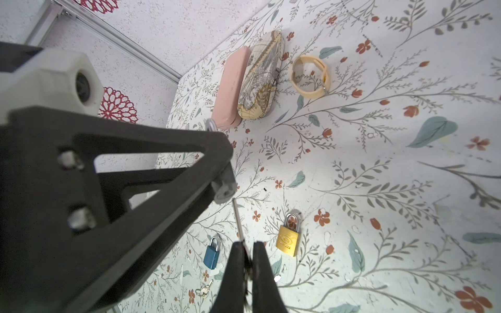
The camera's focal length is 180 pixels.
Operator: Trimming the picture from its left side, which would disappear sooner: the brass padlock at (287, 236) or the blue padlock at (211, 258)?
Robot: the blue padlock
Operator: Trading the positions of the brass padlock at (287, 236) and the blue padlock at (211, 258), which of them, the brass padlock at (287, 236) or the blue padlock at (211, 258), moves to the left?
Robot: the brass padlock
